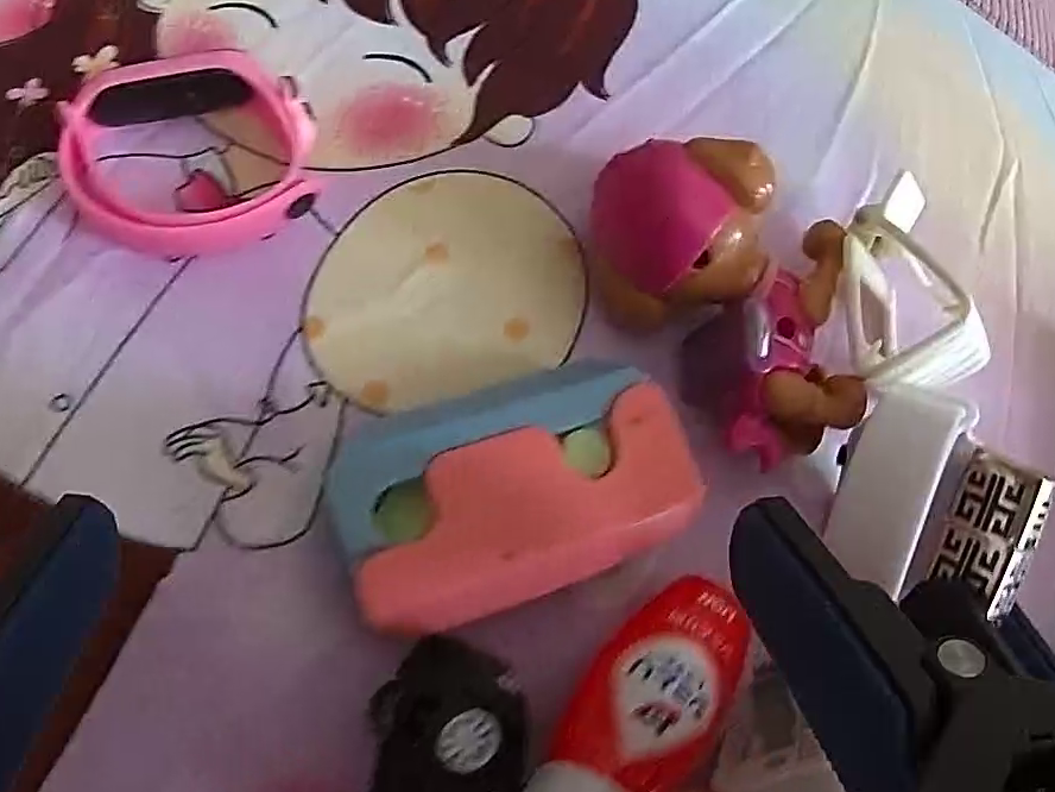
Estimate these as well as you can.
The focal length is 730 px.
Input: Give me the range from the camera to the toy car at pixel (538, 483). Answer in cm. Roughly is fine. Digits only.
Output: 13
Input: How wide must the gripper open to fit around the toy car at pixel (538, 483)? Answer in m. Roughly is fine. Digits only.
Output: 0.04
